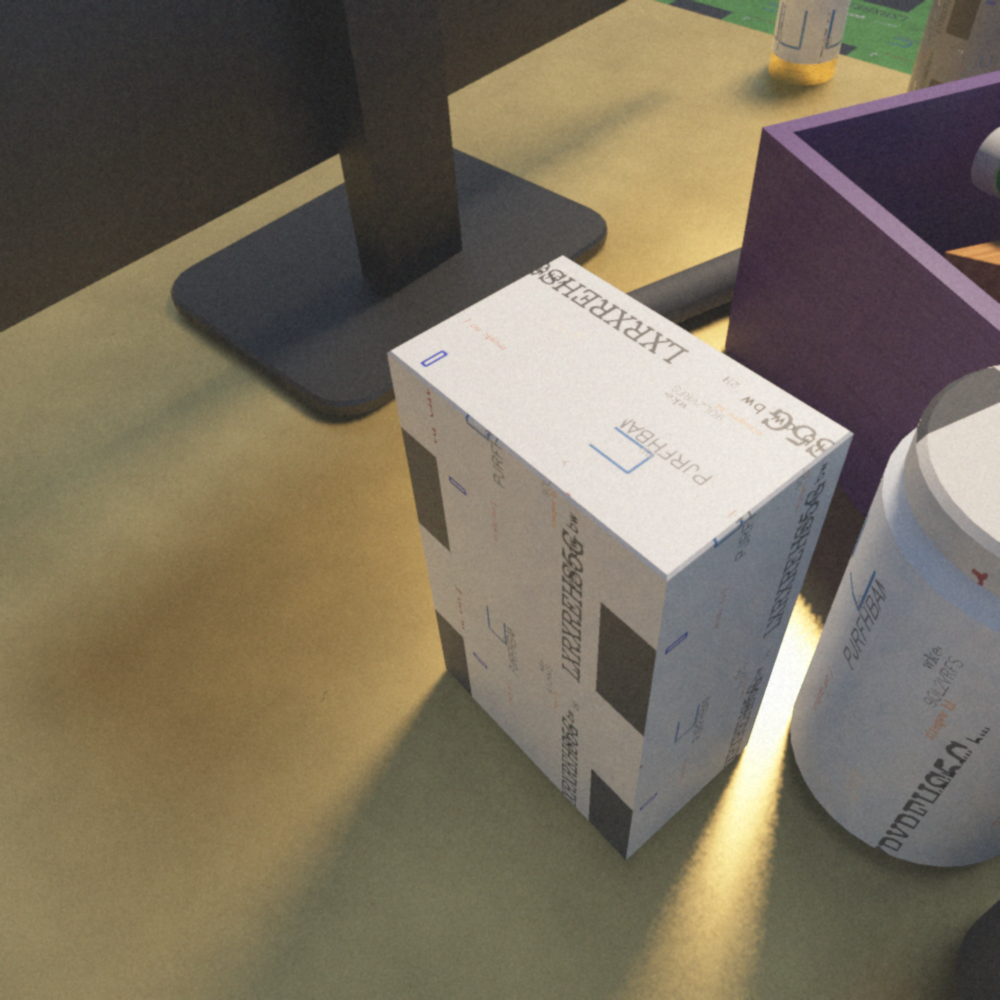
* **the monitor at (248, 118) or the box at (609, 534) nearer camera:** The box.
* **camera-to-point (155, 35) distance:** 36.7 cm.
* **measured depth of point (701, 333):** 48.8 cm.
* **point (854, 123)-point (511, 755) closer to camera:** Point (511, 755).
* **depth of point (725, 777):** 32.7 cm.
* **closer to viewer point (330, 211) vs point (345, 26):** Point (345, 26).
